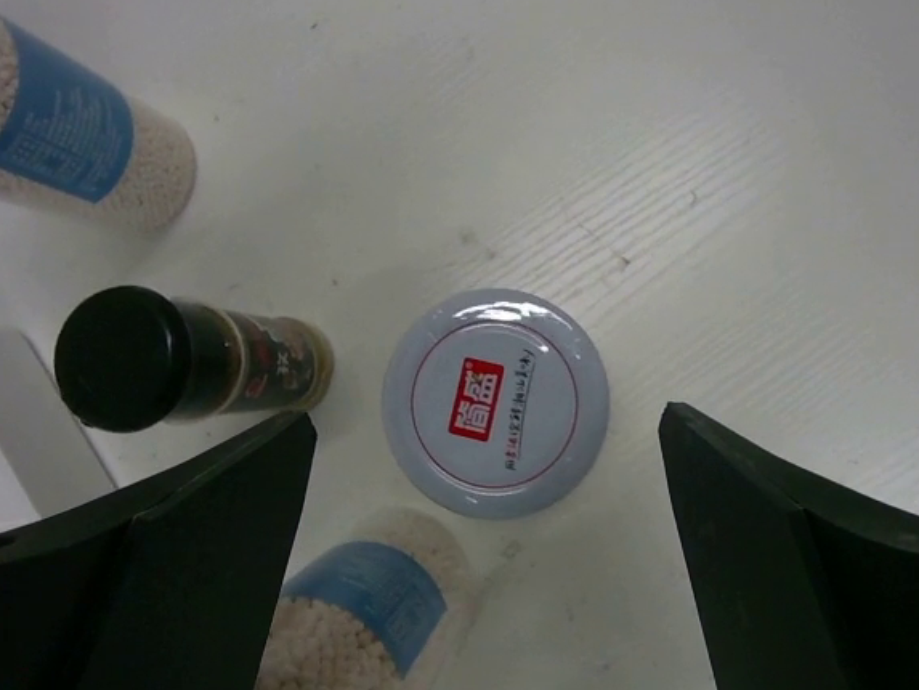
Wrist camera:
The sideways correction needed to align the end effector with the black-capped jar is 9cm left.
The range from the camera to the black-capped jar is 17cm.
